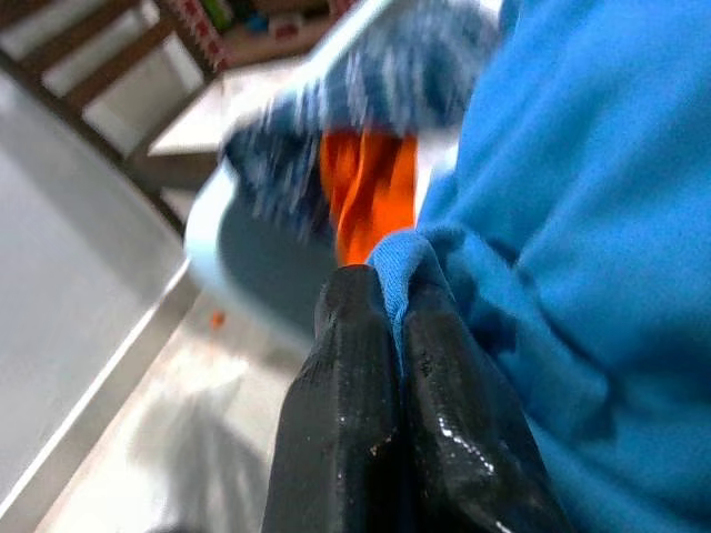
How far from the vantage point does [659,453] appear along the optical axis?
74 mm

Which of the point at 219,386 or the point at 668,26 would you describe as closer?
the point at 668,26

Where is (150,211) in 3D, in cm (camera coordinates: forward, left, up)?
(106.6, 49.6, 12.8)

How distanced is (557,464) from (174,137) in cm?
95.4

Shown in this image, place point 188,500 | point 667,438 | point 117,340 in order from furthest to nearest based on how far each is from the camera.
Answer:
point 117,340, point 188,500, point 667,438

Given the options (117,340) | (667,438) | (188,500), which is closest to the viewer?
(667,438)

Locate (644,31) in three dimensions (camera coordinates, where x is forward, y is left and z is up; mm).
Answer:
(78, -50, 41)

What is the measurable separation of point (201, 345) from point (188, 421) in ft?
0.638

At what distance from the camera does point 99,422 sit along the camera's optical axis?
101.4 cm

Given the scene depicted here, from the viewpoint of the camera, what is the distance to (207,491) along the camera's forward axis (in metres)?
0.845

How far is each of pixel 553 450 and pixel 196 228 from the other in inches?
9.19

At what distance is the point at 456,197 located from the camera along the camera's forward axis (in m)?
0.129

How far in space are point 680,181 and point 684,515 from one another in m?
0.052

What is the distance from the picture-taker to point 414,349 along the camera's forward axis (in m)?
0.068

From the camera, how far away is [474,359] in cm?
6.4

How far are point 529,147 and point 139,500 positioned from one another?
3.380ft

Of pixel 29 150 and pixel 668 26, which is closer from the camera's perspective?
pixel 668 26

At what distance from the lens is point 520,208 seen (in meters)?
0.101

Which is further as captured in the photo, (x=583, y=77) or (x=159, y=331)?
(x=159, y=331)

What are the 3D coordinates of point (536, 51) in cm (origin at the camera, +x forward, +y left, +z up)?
(11.3, -4.5, 5.4)

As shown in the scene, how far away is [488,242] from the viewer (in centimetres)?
10.8

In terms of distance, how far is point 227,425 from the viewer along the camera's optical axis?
919 mm
